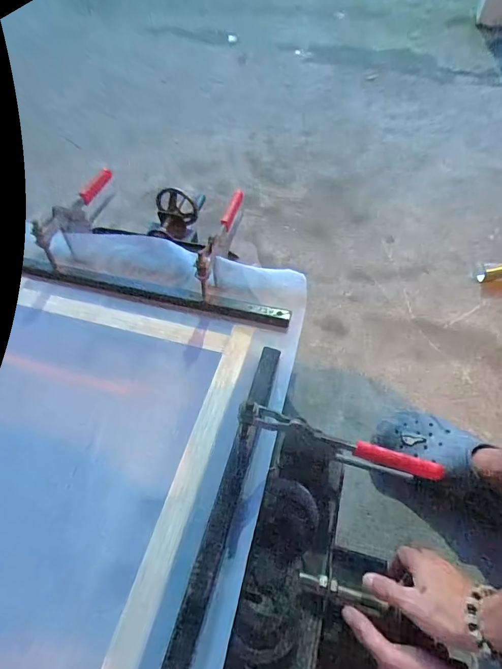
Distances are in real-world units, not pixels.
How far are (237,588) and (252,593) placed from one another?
21 mm

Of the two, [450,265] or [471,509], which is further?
[450,265]

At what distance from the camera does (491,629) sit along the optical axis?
1.121 ft

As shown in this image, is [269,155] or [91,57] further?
[91,57]

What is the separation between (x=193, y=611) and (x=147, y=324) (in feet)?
1.377

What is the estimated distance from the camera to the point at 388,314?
2.631 ft

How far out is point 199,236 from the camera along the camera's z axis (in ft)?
2.890

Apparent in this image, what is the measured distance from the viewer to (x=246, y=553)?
0.496 metres

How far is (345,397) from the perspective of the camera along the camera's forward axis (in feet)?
2.288

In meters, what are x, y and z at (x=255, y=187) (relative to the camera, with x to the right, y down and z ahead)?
(0.011, -0.383, 1.036)

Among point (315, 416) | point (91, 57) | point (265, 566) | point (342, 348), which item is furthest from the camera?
point (91, 57)

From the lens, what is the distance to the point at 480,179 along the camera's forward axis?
3.624 ft

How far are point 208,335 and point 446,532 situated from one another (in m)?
0.462

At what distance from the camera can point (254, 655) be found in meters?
0.447

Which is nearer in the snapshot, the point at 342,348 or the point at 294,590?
the point at 294,590

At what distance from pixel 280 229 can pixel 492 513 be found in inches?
27.49

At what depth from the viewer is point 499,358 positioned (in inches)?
28.83

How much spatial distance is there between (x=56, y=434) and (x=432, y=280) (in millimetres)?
785

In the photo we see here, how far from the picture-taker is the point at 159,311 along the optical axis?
0.707 metres

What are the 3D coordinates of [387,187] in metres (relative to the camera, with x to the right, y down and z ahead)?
(0.371, -0.400, 1.079)

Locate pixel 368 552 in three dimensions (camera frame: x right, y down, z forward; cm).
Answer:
(16.5, 30.5, 55.7)

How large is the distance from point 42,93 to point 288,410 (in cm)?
126.1

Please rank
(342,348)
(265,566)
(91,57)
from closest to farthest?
(265,566) < (342,348) < (91,57)
